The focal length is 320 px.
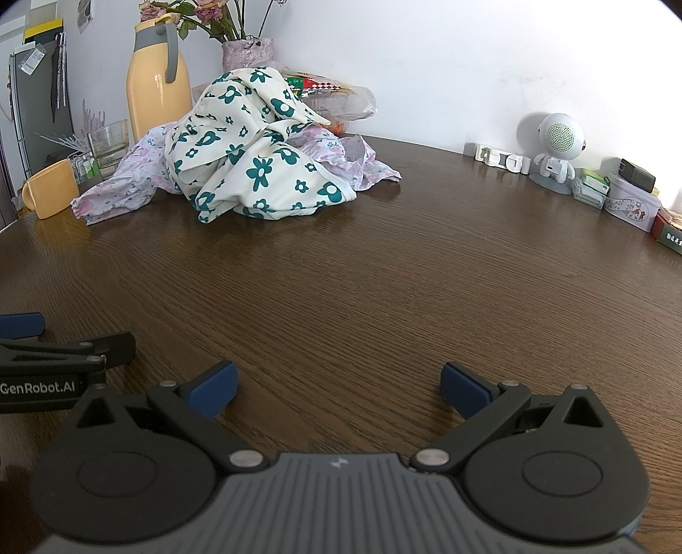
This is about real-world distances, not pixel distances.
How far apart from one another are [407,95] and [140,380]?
64.4cm

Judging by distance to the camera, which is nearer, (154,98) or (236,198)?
(236,198)

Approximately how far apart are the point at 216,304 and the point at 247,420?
9.1 centimetres

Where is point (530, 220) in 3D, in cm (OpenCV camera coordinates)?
(22.2, -8.3, 32.1)

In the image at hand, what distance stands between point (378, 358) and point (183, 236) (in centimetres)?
22.2

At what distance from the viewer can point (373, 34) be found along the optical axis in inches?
19.46

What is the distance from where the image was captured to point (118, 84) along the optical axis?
1.11 meters

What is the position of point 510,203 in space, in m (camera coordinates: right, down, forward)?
(0.219, -0.115, 0.359)

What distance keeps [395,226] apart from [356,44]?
1.693 ft

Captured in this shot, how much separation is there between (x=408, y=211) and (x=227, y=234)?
182 mm

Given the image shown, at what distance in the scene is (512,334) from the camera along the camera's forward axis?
0.606 feet

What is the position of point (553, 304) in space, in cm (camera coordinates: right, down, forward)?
(16.4, 1.0, 20.7)

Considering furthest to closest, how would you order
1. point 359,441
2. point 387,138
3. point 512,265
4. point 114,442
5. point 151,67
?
point 387,138 → point 151,67 → point 512,265 → point 359,441 → point 114,442

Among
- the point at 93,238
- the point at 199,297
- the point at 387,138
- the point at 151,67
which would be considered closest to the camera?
the point at 199,297

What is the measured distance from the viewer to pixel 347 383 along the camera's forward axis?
0.515 ft

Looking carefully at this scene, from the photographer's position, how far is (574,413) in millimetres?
68

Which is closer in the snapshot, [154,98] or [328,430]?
[328,430]

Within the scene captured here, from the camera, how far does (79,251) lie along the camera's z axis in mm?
264

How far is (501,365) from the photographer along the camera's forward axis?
165 millimetres

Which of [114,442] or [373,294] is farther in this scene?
[373,294]

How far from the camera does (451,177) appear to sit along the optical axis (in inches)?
16.66

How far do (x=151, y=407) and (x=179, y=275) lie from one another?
17.9 cm

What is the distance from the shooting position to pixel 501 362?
0.548 feet
